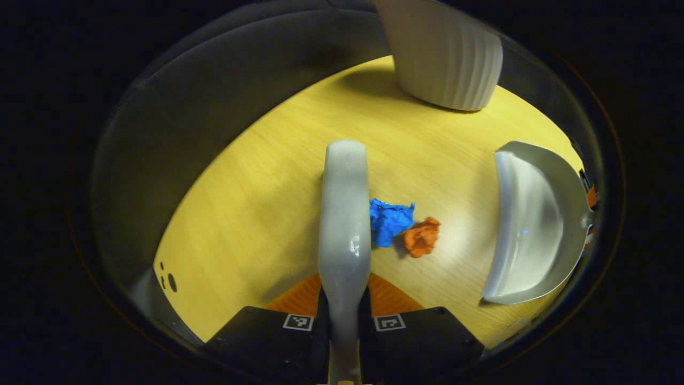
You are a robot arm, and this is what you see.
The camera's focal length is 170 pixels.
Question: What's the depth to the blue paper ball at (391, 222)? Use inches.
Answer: 4.7 in

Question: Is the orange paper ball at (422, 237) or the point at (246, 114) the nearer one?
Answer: the orange paper ball at (422, 237)

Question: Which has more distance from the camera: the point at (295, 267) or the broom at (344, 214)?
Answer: the point at (295, 267)

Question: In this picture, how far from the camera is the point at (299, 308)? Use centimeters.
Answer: 8.4 cm

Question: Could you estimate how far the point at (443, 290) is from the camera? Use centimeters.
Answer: 11.1 cm

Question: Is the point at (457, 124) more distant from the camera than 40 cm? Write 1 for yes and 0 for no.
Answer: 0

